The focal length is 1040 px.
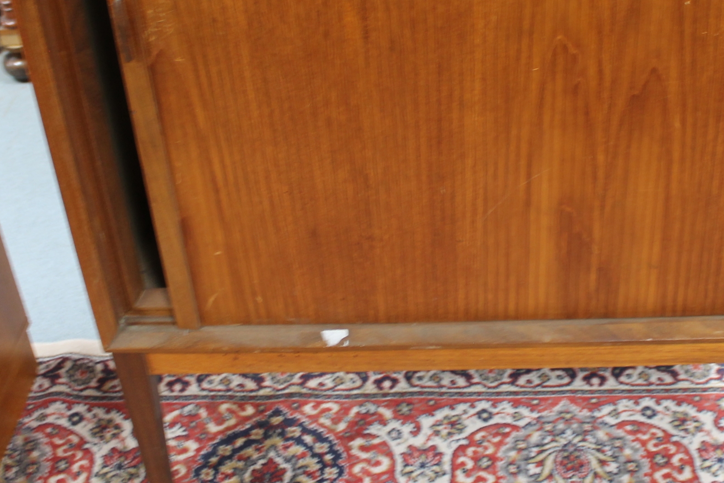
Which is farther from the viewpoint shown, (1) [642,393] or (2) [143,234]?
(1) [642,393]

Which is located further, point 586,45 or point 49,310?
point 49,310

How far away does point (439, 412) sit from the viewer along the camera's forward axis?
1.59 meters

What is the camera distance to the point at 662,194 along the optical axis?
99cm

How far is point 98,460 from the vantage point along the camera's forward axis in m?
1.57

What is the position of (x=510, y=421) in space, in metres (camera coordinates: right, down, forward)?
(0.22, 0.27, 1.56)

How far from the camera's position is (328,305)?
1.11m

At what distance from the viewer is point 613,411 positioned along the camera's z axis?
156 centimetres

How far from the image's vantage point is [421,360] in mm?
1131

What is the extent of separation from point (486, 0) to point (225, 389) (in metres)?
0.96

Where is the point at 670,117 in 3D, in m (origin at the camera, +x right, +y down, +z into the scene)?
(0.29, -0.11, 0.94)

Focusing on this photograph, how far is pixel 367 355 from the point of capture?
1.13 metres

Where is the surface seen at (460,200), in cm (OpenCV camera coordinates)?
(10, -4, 101)

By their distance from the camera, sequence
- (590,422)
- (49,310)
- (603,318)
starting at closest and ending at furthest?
(603,318)
(590,422)
(49,310)

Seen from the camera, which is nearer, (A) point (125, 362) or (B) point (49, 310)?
(A) point (125, 362)

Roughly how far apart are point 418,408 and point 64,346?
60 centimetres

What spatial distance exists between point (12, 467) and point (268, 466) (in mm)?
368

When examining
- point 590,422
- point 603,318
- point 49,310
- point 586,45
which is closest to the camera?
point 586,45

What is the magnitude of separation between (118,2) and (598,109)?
44cm

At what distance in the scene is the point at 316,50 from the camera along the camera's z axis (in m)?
0.93

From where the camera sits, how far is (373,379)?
1663mm

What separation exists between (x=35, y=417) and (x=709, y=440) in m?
1.01

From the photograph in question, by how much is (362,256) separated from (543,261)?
0.18 m
